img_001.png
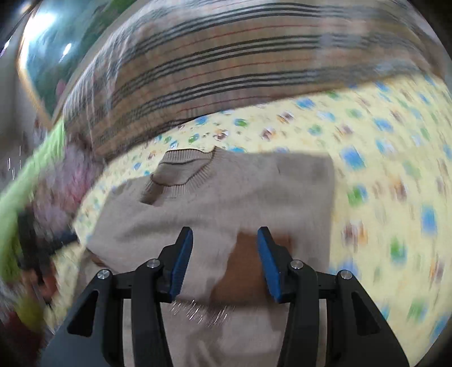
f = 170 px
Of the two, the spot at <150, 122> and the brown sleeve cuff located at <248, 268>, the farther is the spot at <150, 122>.
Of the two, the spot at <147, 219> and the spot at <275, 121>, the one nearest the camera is the spot at <147, 219>.
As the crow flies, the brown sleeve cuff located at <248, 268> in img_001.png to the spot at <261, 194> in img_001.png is ten centimetres.
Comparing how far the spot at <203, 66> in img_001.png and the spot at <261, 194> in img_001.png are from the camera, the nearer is the spot at <261, 194> in img_001.png.
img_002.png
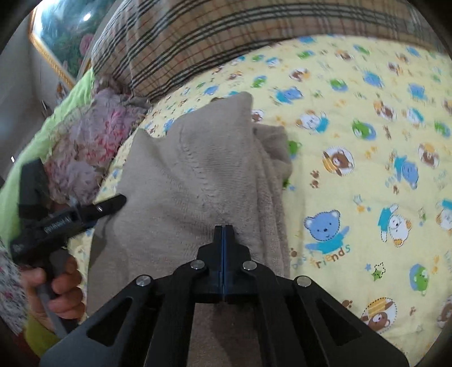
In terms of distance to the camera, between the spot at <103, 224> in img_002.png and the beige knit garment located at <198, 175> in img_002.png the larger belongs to the spot at <103, 224> in img_002.png.
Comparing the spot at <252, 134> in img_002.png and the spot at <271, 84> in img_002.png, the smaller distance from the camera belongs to the spot at <252, 134> in img_002.png.
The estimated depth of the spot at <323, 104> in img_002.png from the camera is sixteen centimetres.
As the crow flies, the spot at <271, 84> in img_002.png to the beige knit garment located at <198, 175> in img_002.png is eighteen centimetres.
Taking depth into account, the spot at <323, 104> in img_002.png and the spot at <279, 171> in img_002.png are ten centimetres apart.
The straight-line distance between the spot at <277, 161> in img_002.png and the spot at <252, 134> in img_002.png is three centimetres.
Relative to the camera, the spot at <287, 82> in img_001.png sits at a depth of thirty centimetres.
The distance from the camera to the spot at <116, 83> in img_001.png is thirty-three centimetres.
